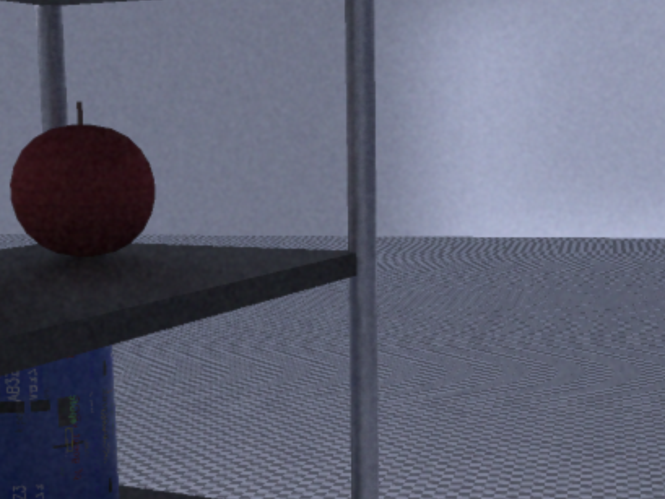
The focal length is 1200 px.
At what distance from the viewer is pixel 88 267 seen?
51.0 centimetres

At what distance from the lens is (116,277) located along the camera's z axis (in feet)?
1.559

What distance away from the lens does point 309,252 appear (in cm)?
55.6

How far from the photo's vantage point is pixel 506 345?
2.500 meters

